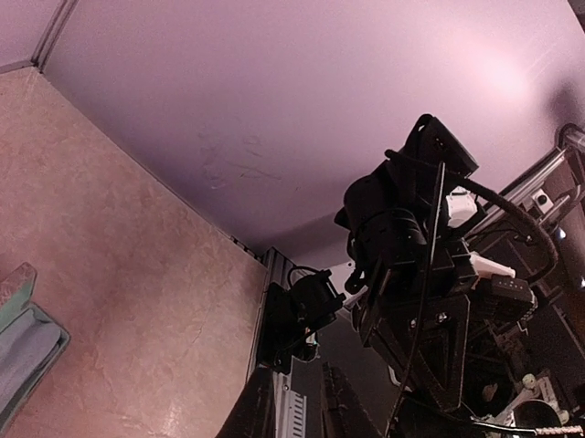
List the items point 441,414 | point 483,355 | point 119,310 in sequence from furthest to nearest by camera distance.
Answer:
point 483,355 > point 119,310 > point 441,414

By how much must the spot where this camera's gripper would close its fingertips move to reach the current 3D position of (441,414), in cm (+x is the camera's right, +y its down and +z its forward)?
(8.8, 6.7, 6.2)

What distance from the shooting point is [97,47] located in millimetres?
532

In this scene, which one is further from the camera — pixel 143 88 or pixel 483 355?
pixel 483 355

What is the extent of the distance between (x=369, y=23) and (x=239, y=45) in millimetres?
241

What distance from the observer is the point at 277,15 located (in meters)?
0.501

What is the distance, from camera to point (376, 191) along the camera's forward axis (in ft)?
0.897

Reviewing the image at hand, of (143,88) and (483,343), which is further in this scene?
(483,343)

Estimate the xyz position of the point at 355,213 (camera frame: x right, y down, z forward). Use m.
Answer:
(0.053, -0.006, 0.276)

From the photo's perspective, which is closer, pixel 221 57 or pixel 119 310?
pixel 119 310

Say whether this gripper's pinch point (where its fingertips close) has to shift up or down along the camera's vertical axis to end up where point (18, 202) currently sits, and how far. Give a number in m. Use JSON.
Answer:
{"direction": "up", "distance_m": 0.075}

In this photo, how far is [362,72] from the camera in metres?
0.549

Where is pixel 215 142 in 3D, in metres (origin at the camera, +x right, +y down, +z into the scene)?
(-0.161, -0.158, 0.638)

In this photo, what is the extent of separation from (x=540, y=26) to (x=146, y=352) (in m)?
0.913

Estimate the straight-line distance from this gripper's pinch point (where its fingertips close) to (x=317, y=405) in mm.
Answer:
512

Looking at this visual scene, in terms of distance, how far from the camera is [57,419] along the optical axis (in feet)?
0.735

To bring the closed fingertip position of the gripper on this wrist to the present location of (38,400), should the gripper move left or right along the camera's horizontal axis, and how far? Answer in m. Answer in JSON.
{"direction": "left", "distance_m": 0.264}

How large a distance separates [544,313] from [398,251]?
12.021 feet

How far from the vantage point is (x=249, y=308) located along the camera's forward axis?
0.572m

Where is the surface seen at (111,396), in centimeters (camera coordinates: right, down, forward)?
(-20.8, 20.3, 29.1)

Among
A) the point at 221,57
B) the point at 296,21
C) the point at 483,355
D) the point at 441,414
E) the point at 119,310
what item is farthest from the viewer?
the point at 483,355

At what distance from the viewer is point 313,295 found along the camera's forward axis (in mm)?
509

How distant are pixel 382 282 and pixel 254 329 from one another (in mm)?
398

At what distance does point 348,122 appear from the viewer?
0.602m

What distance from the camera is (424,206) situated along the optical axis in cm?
25.3

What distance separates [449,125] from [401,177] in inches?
17.03

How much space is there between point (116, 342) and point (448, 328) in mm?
369
